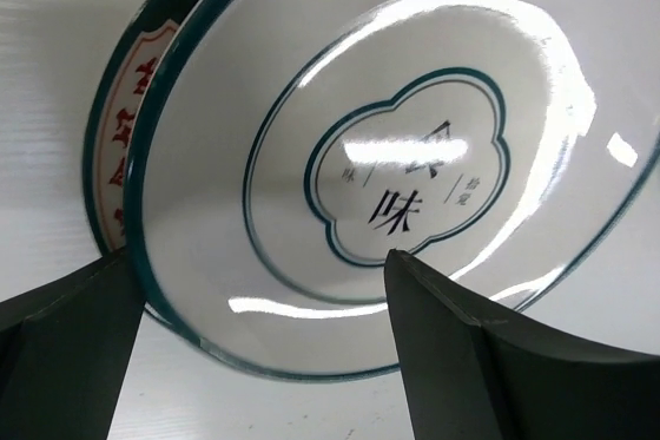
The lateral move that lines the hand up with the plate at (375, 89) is 32 millimetres right.
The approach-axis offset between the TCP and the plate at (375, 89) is 25 millimetres.
